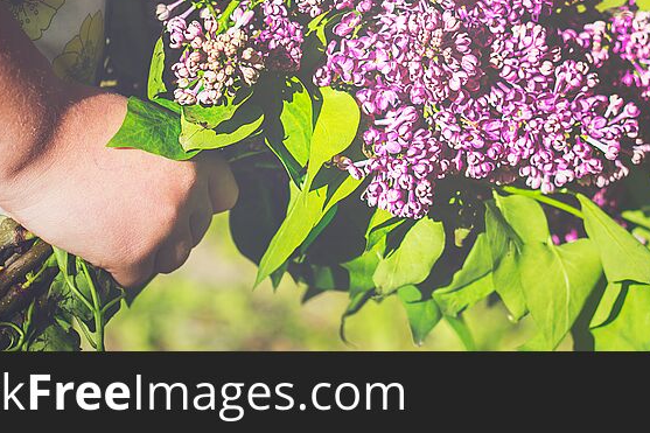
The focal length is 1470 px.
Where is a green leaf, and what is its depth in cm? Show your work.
Location: (292, 230)
Endpoints: (256, 285), (317, 190)
Size in pixels = √((317 - 256)² + (285 - 190)²) = 113 px
True size ≈ 7.3 cm
Depth = focal length · true size / size in pixels = 1470 · 7.3 / 113 = 95.0 cm
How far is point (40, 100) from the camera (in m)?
0.886
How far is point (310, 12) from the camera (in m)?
0.914
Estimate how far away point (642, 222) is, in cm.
105.1
